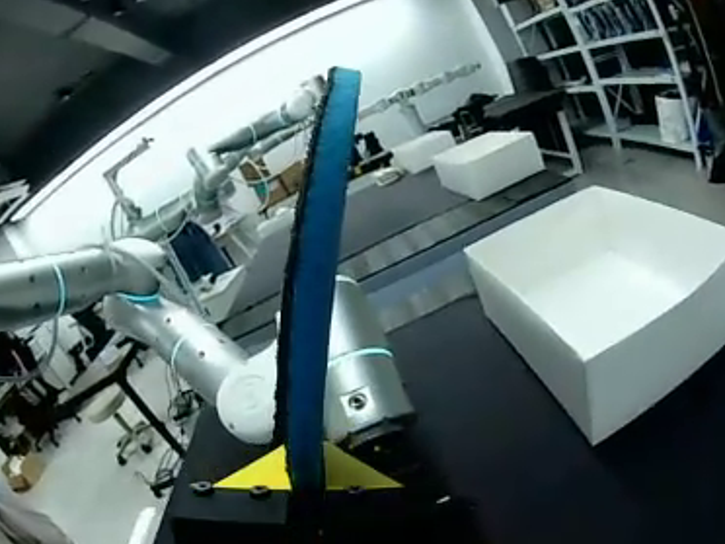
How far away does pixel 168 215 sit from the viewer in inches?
65.58

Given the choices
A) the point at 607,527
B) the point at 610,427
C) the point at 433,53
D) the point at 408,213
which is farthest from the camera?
the point at 433,53

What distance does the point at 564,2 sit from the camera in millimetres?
2832

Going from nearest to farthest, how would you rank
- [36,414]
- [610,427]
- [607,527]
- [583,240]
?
1. [607,527]
2. [610,427]
3. [583,240]
4. [36,414]

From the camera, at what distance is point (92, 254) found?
0.54 meters

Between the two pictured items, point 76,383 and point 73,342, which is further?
point 73,342

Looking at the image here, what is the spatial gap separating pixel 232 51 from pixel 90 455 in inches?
164.31

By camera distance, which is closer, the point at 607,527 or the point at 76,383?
the point at 607,527

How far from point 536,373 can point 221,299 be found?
217.3 centimetres

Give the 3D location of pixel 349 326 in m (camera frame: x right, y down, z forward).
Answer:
(-0.013, 0.058, 0.434)

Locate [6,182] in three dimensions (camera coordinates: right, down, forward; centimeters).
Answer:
(-426.0, -119.7, 350.6)

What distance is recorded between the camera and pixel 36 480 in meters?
2.41

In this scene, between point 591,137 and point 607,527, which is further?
point 591,137

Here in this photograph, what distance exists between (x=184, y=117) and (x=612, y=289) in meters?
4.58

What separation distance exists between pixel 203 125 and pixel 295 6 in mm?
1721

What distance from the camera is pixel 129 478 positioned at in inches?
81.02

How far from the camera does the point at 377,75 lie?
4174 mm

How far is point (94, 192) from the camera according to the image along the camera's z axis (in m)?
4.14

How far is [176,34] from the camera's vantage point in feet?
12.46

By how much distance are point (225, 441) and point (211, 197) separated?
3.399ft

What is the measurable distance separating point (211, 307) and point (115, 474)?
1371 mm

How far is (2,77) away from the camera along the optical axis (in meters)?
2.39

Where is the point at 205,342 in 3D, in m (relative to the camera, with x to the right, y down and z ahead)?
(-0.228, 0.102, 0.562)
